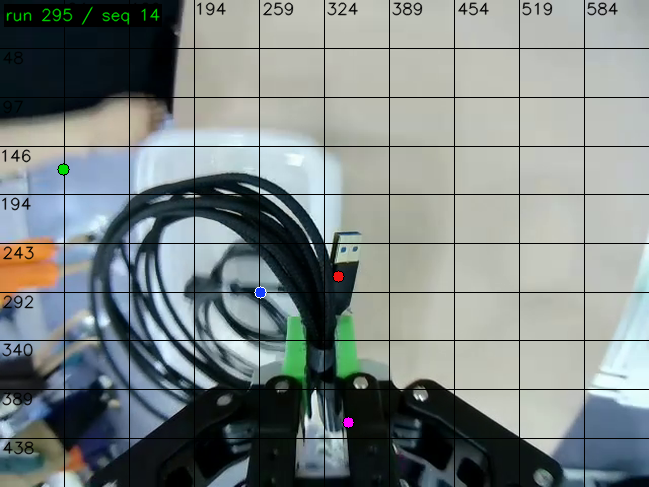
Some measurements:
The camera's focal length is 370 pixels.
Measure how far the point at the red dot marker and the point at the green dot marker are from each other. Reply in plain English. The Euclidean distance from the point at the red dot marker to the point at the green dot marker measures 2596 mm.
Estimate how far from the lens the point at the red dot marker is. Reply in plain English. In camera coordinates, the point at the red dot marker has a depth of 144 mm.
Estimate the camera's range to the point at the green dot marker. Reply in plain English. In camera coordinates, the point at the green dot marker has a depth of 1983 mm.
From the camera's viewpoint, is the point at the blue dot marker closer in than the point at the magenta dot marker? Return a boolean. False
